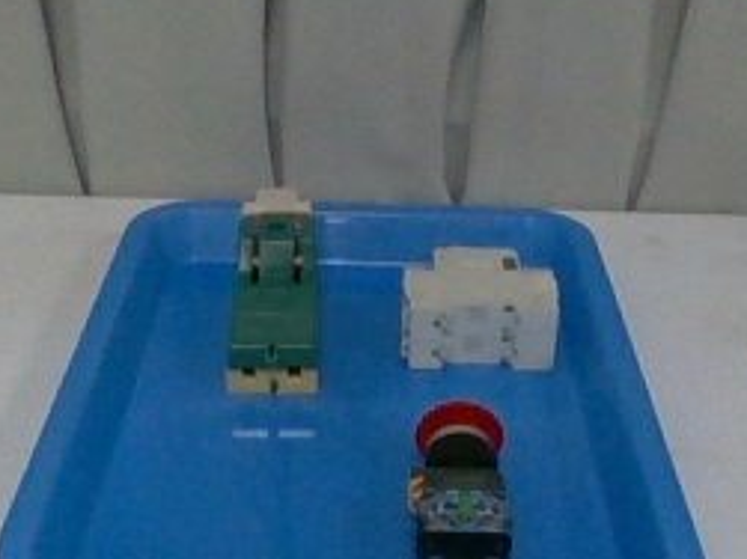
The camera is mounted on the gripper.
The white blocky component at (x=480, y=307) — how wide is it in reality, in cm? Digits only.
7.4

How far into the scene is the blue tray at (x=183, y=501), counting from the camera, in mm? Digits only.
509

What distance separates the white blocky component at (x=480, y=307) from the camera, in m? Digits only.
0.581

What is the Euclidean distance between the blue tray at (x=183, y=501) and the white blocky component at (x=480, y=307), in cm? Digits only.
17.4

